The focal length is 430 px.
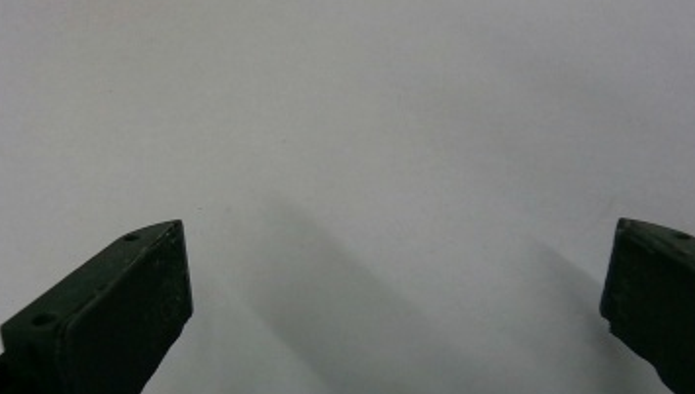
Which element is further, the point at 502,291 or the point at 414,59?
the point at 414,59

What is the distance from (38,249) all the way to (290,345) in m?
0.09

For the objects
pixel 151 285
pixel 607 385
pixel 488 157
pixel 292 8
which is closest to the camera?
pixel 151 285

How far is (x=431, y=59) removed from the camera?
5.56 inches

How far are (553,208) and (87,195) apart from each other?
14.2 centimetres

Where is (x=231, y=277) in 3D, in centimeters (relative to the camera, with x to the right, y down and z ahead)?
(-3.2, 2.3, 12.0)

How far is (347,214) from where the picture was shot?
4.85 inches

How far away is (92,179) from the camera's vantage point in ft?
0.46

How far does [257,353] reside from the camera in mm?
111

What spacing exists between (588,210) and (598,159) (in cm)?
1.6

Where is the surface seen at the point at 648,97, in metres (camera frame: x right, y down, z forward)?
(0.090, -0.030, 0.125)

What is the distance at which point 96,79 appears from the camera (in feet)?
0.52

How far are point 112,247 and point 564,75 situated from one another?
13.2 centimetres

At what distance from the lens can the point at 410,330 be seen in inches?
4.25

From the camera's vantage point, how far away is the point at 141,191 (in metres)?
0.14

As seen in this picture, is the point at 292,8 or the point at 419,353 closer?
the point at 419,353

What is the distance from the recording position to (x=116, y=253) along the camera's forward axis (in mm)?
73

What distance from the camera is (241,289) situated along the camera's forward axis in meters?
0.12

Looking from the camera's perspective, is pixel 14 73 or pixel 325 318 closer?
pixel 325 318

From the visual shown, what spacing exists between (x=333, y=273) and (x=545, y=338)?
5.6 centimetres

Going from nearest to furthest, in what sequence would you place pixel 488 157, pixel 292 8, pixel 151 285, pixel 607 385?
pixel 151 285
pixel 607 385
pixel 488 157
pixel 292 8

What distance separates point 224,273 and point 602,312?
0.325 ft

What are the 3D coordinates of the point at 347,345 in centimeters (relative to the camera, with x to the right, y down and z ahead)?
(0.0, 3.8, 10.9)
